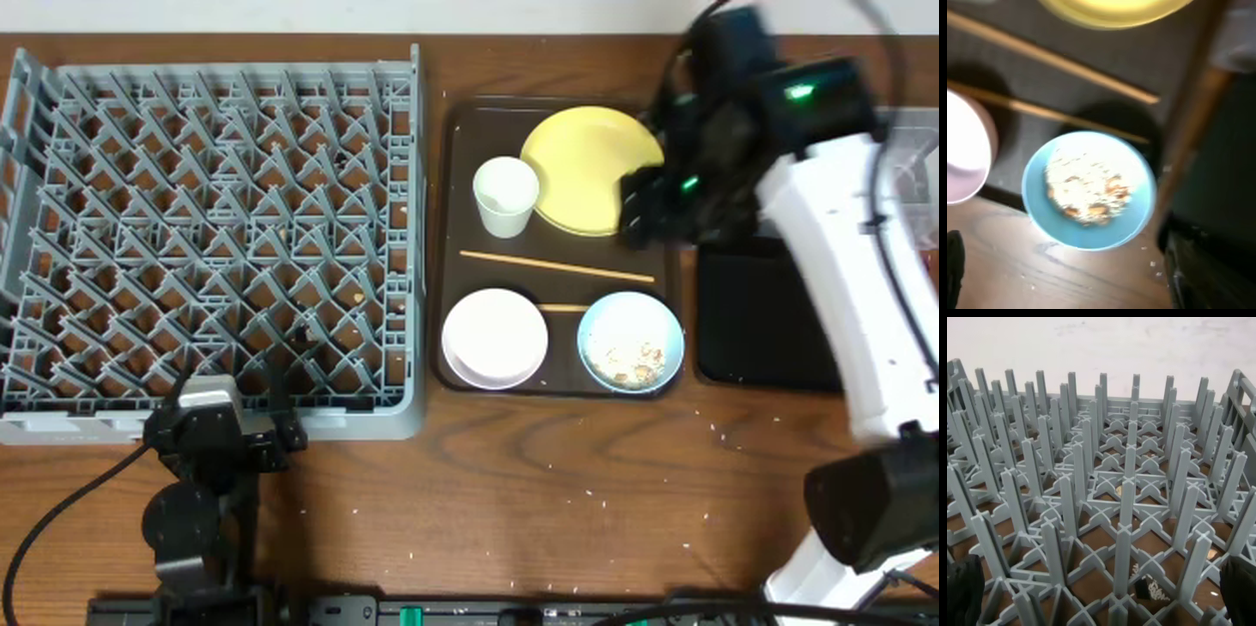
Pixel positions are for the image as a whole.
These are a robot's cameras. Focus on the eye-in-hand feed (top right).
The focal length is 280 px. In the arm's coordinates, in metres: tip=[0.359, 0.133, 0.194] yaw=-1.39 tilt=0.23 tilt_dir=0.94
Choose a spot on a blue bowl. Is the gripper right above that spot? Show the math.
Blue bowl: at (1088, 189)
Going straight down, the gripper lands at: (1092, 140)
Error right in the picture ≈ -0.004 m
Error up in the picture ≈ -0.053 m
Picture right, in the arm's axes = (cos(yaw), sin(yaw)) = (cos(-1.39), sin(-1.39)) = (0.180, -0.984)
Picture up, in the arm's axes = (-sin(yaw), cos(yaw)) = (0.984, 0.180)
Move = error right × picture right + error up × picture up = -0.004 × (0.180, -0.984) + (-0.053) × (0.984, 0.180) = (-0.053, -0.006) m
New position = tip + move = (0.359, 0.133) + (-0.053, -0.006) = (0.306, 0.127) m
Length of the move = √((-0.053)² + (-0.006)²) = 0.053 m
Lined up (within 0.02 m)? 0.053 ≥ 0.02, so no
